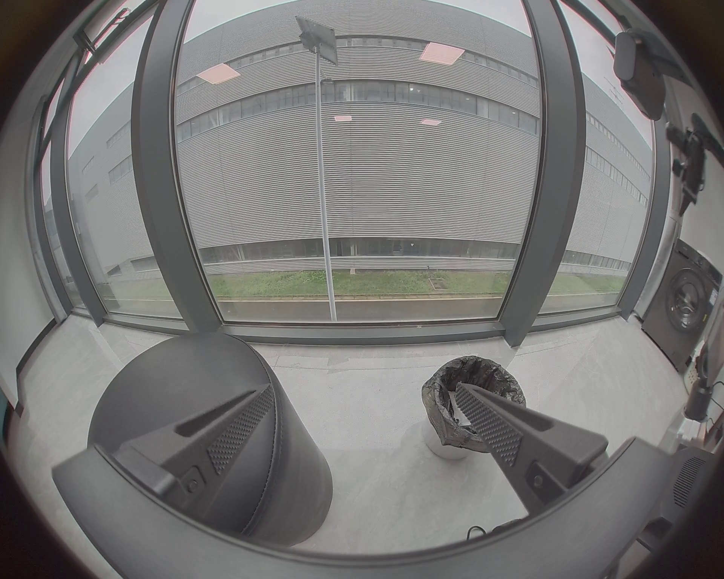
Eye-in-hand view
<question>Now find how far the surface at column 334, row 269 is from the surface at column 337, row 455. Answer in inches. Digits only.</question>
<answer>25.1</answer>
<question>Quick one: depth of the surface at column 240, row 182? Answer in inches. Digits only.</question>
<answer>22.4</answer>
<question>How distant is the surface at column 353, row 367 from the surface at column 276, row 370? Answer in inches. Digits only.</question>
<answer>12.5</answer>
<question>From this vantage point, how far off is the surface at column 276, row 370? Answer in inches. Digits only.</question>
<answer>28.7</answer>
